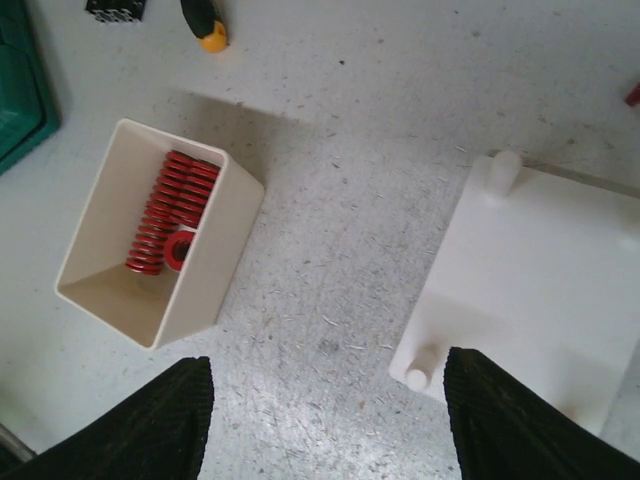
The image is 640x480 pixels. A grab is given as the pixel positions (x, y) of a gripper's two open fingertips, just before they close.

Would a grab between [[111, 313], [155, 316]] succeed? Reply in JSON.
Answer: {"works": false, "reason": "finger_hits_object"}

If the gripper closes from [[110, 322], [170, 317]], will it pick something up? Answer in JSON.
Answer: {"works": false, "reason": "slips"}

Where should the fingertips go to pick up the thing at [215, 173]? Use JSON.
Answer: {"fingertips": [[190, 240], [222, 146]]}

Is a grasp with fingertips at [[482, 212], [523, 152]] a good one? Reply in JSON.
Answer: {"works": true}

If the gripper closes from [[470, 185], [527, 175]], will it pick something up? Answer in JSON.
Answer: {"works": true}

